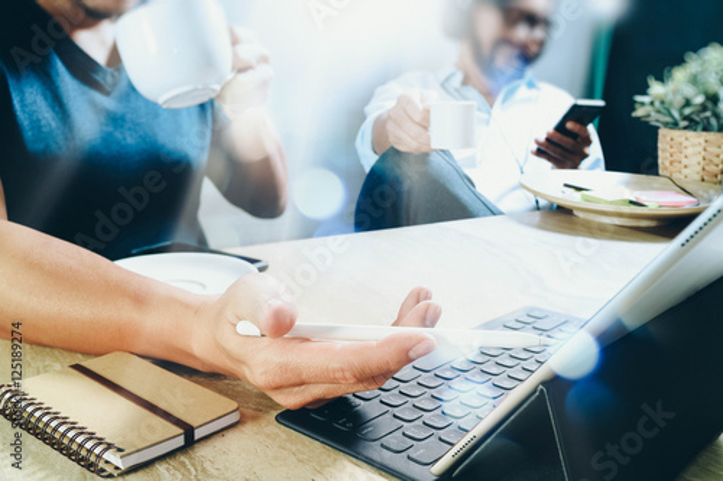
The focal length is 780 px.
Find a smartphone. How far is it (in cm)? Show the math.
Location: (195, 250)
Edges: (132, 250), (268, 263)
Size in pixels = sqrt((268 - 132)**2 + (263 - 250)**2) = 137 px
True size ~ 13.3 cm
Distance = focal length * true size / size in pixels = 780 * 13.3 / 137 = 75.7 cm
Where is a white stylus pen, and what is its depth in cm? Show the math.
Location: (392, 330)
Edges: (236, 327), (554, 341)
Size in pixels = sqrt((554 - 236)**2 + (341 - 327)**2) = 318 px
True size ~ 19.1 cm
Distance = focal length * true size / size in pixels = 780 * 19.1 / 318 = 46.8 cm
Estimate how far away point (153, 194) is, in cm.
100.6
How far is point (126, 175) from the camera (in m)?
0.98
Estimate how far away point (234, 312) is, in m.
0.49
